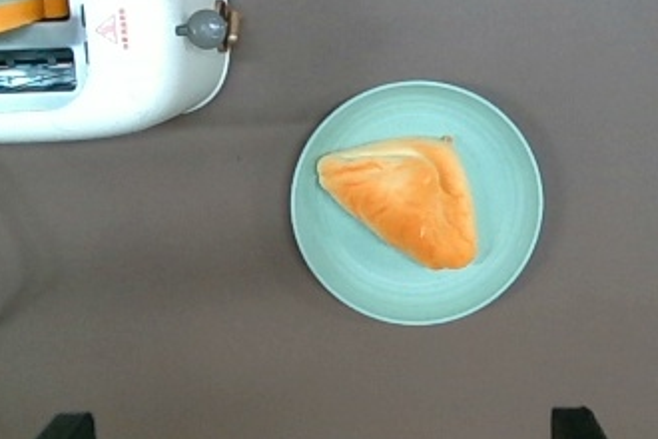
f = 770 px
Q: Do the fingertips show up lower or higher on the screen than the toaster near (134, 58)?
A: lower
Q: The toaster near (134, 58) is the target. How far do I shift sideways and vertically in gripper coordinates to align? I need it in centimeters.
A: left 13.6, then up 6.3
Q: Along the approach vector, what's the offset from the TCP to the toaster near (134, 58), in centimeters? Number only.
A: 30.8
